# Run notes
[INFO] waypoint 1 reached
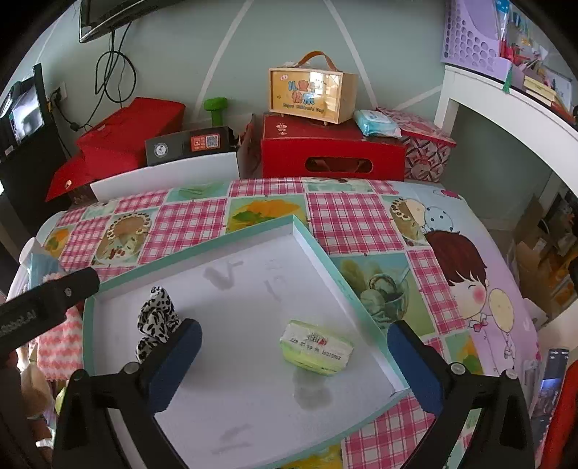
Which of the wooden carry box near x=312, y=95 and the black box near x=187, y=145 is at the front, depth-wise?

the black box

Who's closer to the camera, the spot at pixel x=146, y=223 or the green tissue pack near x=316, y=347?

the green tissue pack near x=316, y=347

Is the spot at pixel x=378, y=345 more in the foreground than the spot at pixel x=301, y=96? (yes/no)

yes

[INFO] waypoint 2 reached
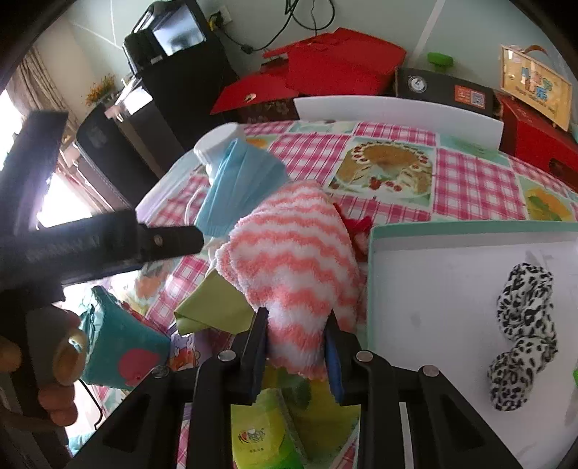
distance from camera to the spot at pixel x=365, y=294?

160 millimetres

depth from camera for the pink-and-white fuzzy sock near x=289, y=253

112 millimetres

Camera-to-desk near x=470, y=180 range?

192 millimetres

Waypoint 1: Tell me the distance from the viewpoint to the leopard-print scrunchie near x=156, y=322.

150 millimetres

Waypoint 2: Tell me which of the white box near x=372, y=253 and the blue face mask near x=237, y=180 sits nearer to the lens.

the white box

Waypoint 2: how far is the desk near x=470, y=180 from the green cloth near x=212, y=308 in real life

302 millimetres

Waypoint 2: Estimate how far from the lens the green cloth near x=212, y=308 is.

165 millimetres

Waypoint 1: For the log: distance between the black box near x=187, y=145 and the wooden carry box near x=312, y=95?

308 millimetres

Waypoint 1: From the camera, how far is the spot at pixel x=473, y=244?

273 millimetres

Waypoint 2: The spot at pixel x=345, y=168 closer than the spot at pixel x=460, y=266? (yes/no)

no

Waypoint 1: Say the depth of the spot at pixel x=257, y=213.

323 millimetres

